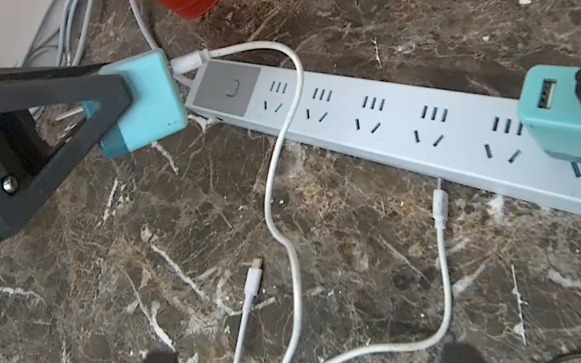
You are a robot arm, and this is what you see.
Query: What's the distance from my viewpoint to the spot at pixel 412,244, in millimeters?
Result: 311mm
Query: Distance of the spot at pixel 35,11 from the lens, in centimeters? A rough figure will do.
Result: 69cm
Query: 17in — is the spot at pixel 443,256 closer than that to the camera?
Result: yep
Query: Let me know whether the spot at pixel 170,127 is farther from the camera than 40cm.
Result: nope
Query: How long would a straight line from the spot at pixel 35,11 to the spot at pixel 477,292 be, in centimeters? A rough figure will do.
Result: 67cm
